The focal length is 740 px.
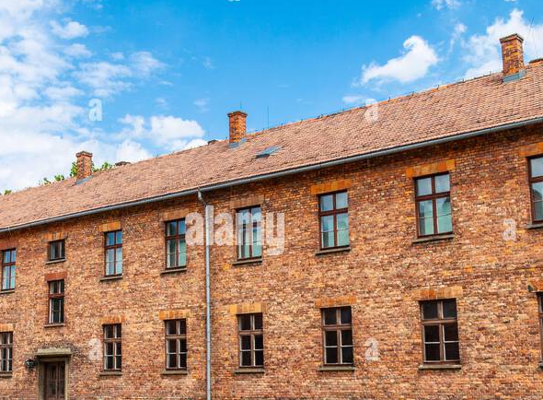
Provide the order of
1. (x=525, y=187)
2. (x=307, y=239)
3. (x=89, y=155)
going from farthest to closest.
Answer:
(x=89, y=155)
(x=307, y=239)
(x=525, y=187)

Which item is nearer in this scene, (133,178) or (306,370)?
(306,370)

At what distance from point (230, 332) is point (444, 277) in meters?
6.84

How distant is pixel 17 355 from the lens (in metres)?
27.1

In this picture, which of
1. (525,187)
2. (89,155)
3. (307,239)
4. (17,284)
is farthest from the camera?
(89,155)

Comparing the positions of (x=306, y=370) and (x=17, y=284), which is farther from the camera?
(x=17, y=284)

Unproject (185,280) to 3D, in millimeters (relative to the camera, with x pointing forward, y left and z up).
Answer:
(23264, 2760, -2583)

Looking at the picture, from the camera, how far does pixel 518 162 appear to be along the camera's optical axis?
18.0 m

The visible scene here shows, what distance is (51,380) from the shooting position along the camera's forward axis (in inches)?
1030

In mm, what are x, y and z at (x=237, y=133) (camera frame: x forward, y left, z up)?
(27401, 1260, 2414)

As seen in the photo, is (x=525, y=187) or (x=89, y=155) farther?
(x=89, y=155)

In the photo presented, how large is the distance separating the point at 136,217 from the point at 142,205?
0.53 metres

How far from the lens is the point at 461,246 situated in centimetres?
1834

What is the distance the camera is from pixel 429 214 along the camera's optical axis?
1918 centimetres

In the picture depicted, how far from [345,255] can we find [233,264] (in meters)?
3.84

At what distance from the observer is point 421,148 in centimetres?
1945

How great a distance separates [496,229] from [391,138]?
4016mm

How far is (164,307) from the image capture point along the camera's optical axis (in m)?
23.5

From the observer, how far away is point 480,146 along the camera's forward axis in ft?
61.0

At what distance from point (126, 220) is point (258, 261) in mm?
5882

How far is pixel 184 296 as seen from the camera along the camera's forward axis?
910 inches

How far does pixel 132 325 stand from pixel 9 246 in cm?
764

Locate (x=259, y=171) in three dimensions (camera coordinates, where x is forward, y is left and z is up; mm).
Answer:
(22077, 387, 806)
